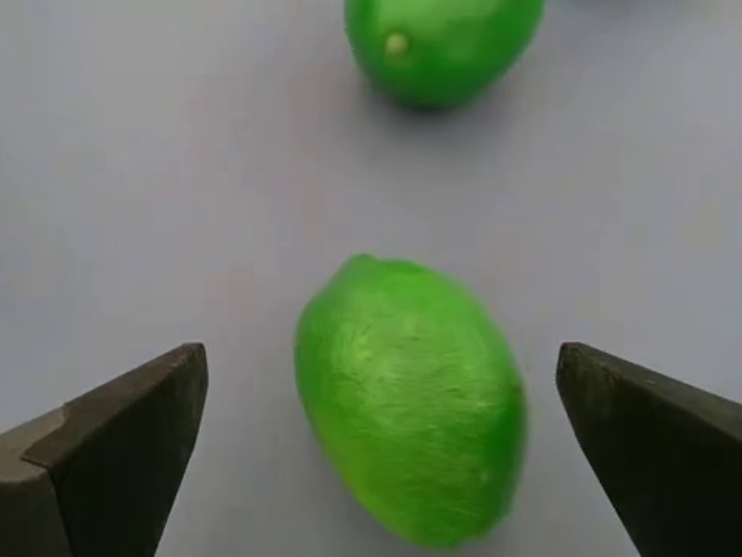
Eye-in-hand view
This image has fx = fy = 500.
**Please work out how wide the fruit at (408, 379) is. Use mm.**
47 mm.

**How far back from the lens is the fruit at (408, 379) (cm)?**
10.3 cm.

